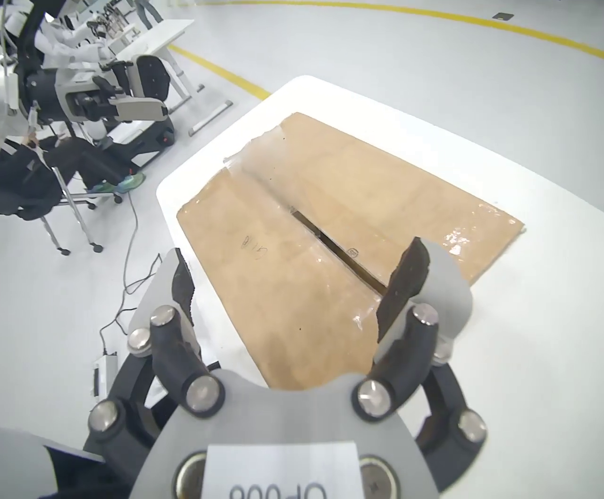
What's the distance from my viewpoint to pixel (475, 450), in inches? Maybe 2.2 inches.
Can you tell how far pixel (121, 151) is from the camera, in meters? About 1.753 meters from the camera.
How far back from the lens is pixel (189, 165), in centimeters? Somewhere near 67.8 centimeters.
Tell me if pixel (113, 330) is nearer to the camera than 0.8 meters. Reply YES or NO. NO.
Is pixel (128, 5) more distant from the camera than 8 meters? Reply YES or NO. NO.
